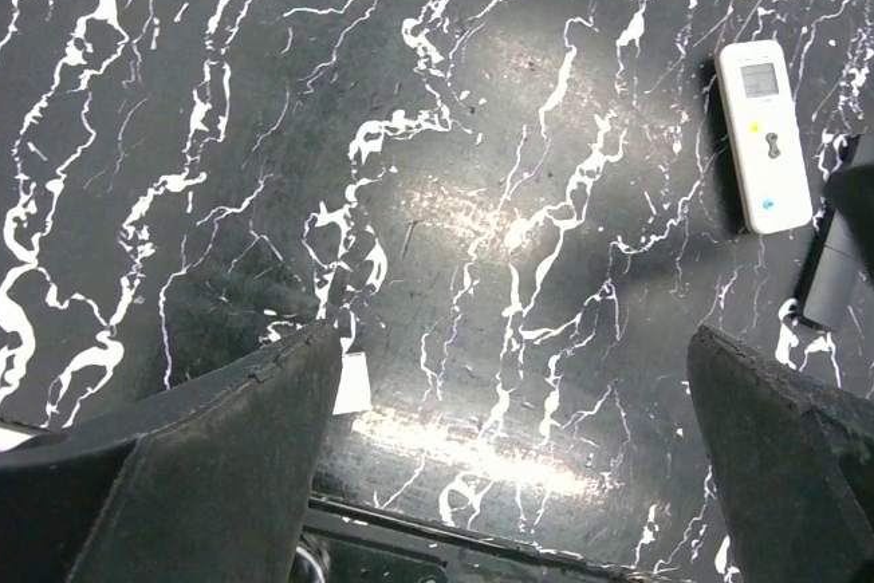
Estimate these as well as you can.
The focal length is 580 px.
Horizontally, the remote near (759, 106) is offset from the gripper to the right.
For the fingertips to be even with the remote near (759, 106), the arm must advance 25.4 centimeters.
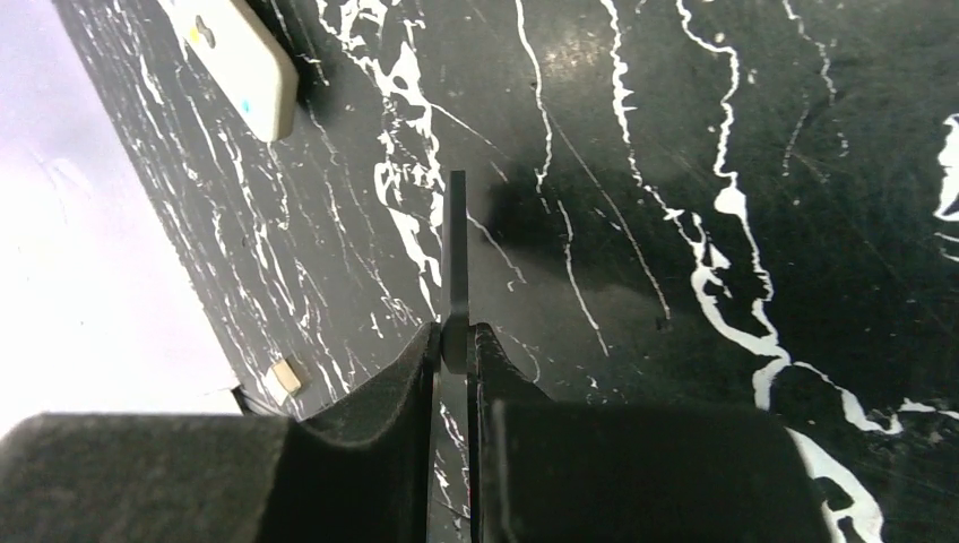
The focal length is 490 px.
Horizontally, the white remote control near (217, 25) is offset from the gripper to the left.
For the fingertips to be even with the white remote control near (217, 25), the arm must advance 15.7 centimeters.
